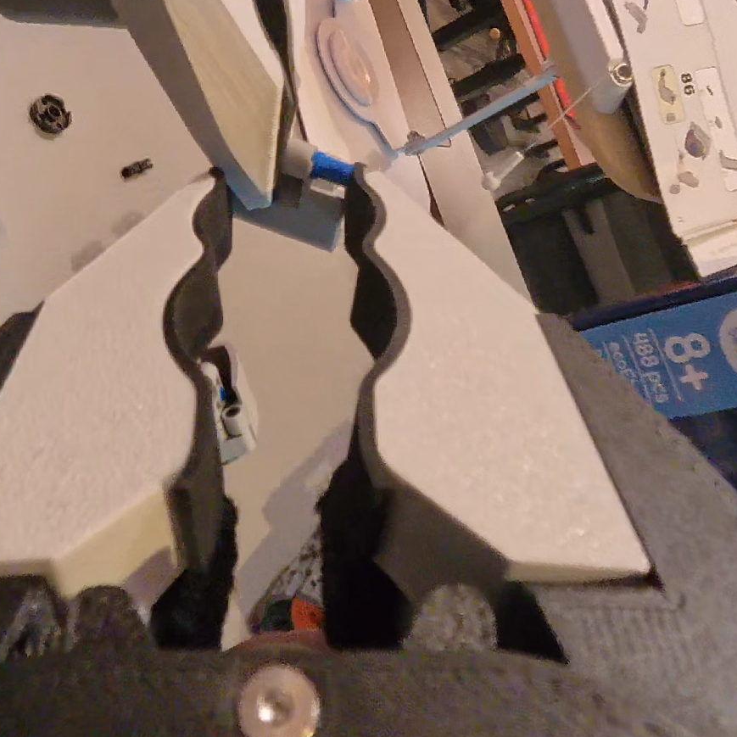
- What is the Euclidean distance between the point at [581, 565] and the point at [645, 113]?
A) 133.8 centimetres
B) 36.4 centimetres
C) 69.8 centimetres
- B
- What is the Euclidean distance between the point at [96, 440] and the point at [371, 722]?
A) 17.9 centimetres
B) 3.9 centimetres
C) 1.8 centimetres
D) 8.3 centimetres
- B
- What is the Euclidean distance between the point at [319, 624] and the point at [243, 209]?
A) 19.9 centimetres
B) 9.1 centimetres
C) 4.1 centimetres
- A
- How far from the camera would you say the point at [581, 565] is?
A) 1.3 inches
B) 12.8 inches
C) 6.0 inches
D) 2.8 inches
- D
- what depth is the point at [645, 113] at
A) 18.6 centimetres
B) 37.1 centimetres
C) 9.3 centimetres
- B
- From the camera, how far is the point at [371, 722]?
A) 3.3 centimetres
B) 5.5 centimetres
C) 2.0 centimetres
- B
